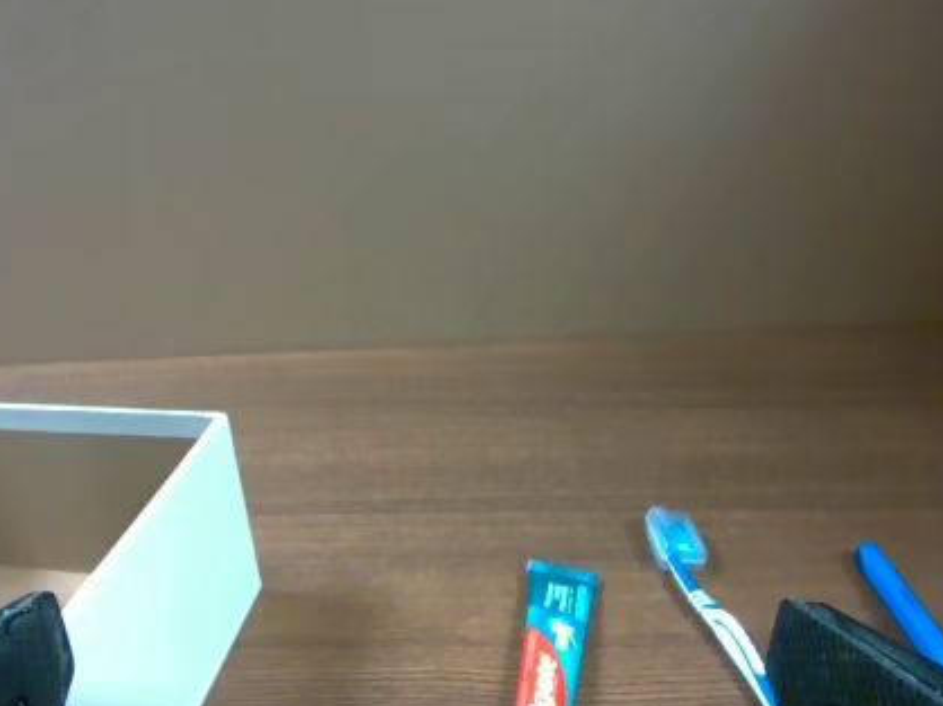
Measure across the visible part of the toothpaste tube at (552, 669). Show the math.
Actual size ≈ 2.4 cm
Endpoints: (521, 666), (579, 673)
Size in pixels = √((579 - 521)² + (673 - 666)²) = 58 px
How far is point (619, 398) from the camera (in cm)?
53.3
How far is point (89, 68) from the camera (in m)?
0.52
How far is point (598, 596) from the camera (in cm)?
35.5
